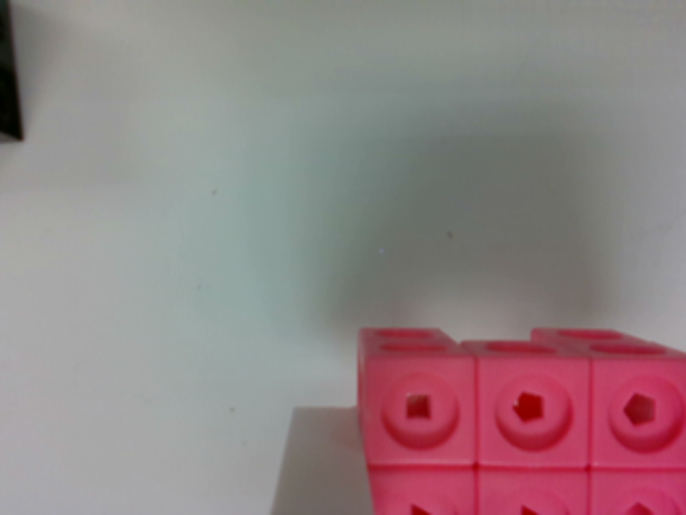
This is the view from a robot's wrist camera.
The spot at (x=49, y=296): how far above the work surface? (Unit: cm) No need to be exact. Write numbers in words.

Zero centimetres

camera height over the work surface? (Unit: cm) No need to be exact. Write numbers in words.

Eighteen centimetres

